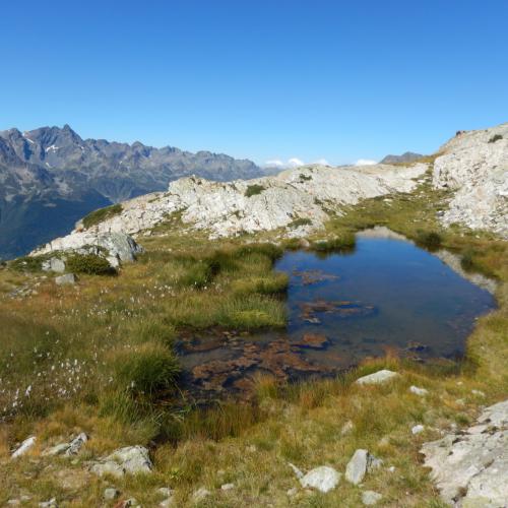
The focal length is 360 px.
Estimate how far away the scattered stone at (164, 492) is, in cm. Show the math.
Opposite edges: (158, 492), (172, 492)
Real size ≈ 29.6 cm
Size in the image = 172 − 158 = 14 px
Distance from the camera = focal length × real size / size in the image = 360 × 29.6 / 14 = 761.1 cm
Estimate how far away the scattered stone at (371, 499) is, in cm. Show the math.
Opposite edges: (361, 497), (382, 497)
Real size ≈ 38.0 cm
Size in the image = 382 − 361 = 21 px
Distance from the camera = focal length × real size / size in the image = 360 × 38.0 / 21 = 651.4 cm
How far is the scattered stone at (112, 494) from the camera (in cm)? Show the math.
Opposite edges: (103, 493), (119, 493)
Real size ≈ 31.4 cm
Size in the image = 119 − 103 = 16 px
Distance from the camera = focal length × real size / size in the image = 360 × 31.4 / 16 = 706.5 cm
